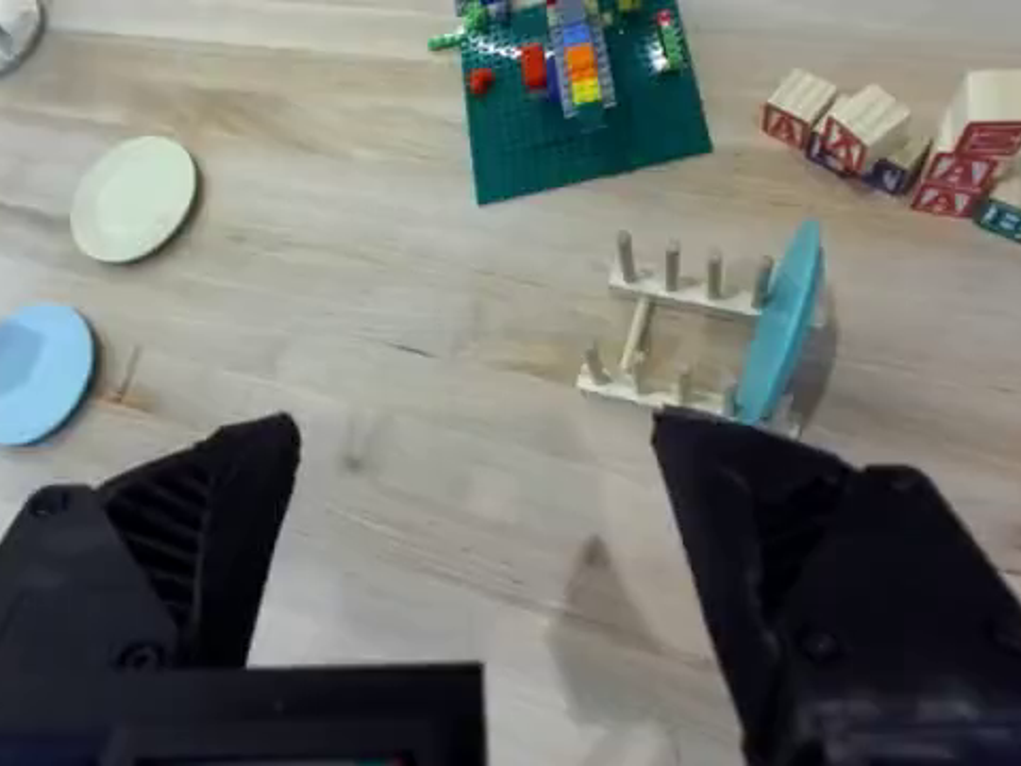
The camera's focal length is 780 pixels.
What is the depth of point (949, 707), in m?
0.100
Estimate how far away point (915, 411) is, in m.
0.424
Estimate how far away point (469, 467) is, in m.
0.482
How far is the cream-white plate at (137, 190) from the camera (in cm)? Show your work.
True size: about 11.4 cm
Opposite edges: (82, 251), (183, 150)
Size in pixels = sqrt((183 - 82)^2 + (251 - 150)^2) = 143 px
Distance = focal length * true size / size in pixels = 780 * 11.4 / 143 = 62.2 cm
